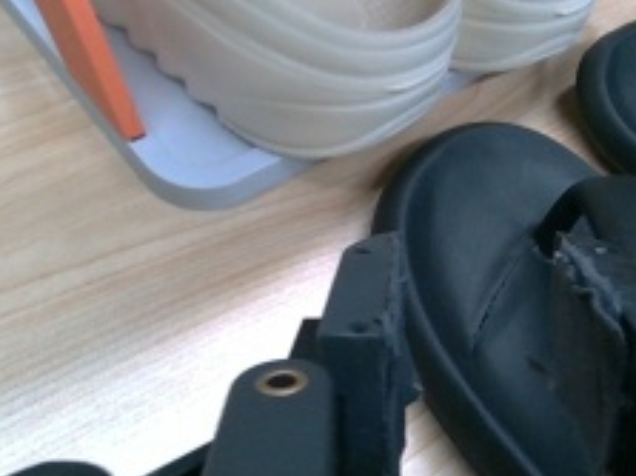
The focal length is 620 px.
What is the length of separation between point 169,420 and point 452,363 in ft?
0.267

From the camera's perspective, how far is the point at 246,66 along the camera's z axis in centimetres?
19.8

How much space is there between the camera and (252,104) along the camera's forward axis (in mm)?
207

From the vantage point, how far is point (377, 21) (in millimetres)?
213

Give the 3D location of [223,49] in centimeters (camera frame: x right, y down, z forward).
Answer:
(-2.8, -5.7, 20.0)

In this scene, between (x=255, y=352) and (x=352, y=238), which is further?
(x=352, y=238)

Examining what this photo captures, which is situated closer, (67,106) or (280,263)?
(280,263)

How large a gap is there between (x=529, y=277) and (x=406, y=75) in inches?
3.04

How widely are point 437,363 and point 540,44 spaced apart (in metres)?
0.142

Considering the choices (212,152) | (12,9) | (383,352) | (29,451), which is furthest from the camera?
(12,9)

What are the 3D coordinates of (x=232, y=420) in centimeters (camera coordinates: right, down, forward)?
(-0.9, 2.0, 6.8)

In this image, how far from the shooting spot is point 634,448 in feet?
0.250

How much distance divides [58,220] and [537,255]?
0.156m

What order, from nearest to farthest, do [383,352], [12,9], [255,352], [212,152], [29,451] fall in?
1. [383,352]
2. [29,451]
3. [255,352]
4. [212,152]
5. [12,9]

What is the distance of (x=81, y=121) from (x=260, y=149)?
6.4 centimetres

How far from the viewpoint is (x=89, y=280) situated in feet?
0.656

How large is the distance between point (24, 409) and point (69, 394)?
0.011m

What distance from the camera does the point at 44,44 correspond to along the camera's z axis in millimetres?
238

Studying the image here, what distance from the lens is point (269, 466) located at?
0.061 meters

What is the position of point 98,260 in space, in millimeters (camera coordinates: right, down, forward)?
(-67, 8, 204)

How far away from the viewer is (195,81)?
222 millimetres

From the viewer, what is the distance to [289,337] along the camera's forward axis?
196 mm

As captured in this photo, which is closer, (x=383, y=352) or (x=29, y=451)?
(x=383, y=352)
